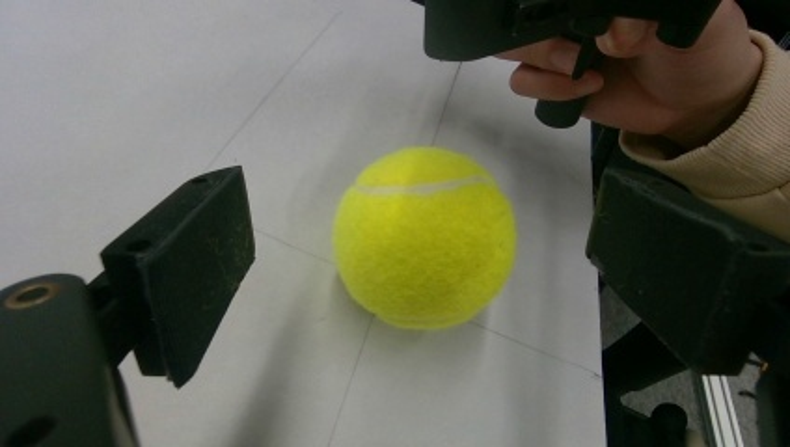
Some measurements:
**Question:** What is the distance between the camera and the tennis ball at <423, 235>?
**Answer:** About 0.120 meters.

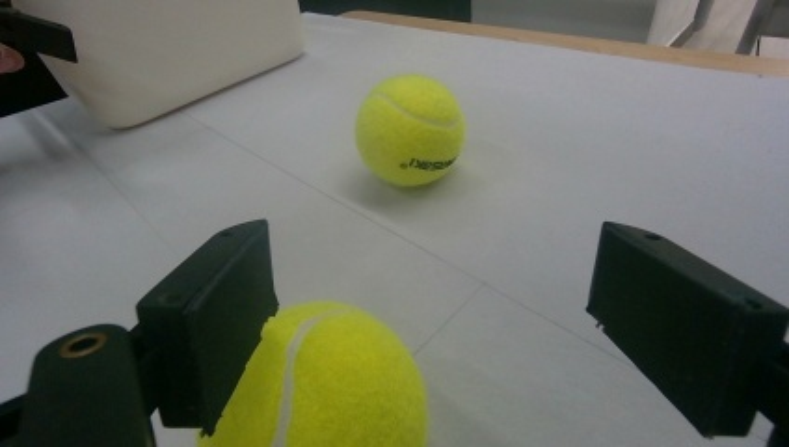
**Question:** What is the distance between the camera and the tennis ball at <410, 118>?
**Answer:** About 0.217 meters.

